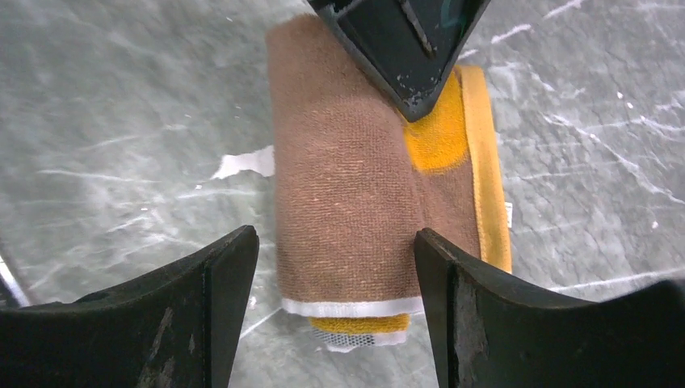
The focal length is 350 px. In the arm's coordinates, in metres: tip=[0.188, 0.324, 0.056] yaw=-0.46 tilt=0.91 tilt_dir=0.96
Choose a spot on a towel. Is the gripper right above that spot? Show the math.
Towel: pixel (381, 177)
Going straight down, the gripper lands at: (335, 236)
Offset right in the image ≈ 0.019 m
Offset up in the image ≈ 0.025 m
Image right, in the arm's axes = (cos(yaw), sin(yaw)) = (cos(-0.46), sin(-0.46)) = (0.896, -0.444)
Image up, in the arm's axes = (-sin(yaw), cos(yaw)) = (0.444, 0.896)
Move = offset right * image right + offset up * image up = 0.019 * (0.896, -0.444) + 0.025 * (0.444, 0.896) = (0.028, 0.014) m
Target = tip + move = (0.188, 0.324) + (0.028, 0.014) = (0.216, 0.338) m
Distance to move = sqrt(0.028^2 + 0.014^2) = 0.031 m
Lined up (within 0.02 m)? 0.031 >= 0.02, so no
